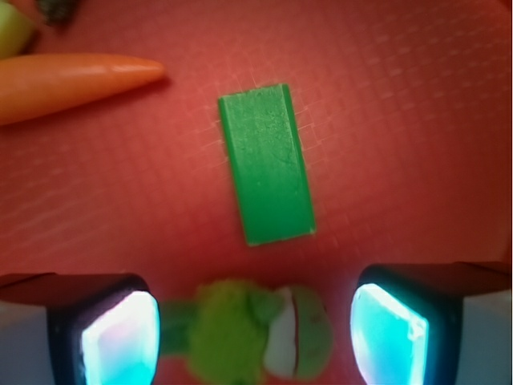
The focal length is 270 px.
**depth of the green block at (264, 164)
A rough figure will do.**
The distance between the lens and the green block at (264, 164) is 4 inches.

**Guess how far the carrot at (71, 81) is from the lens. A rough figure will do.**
From the viewpoint of this photo, the carrot at (71, 81) is 4 inches away.

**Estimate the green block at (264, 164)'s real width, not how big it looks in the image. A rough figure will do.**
A grasp on the green block at (264, 164) requires a jaw opening of about 1 inch.

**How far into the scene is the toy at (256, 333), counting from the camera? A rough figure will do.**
The toy at (256, 333) lies at roughly 4 inches from the camera.

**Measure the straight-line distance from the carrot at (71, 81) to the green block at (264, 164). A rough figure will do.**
Between the carrot at (71, 81) and the green block at (264, 164), the distance is 3 inches.

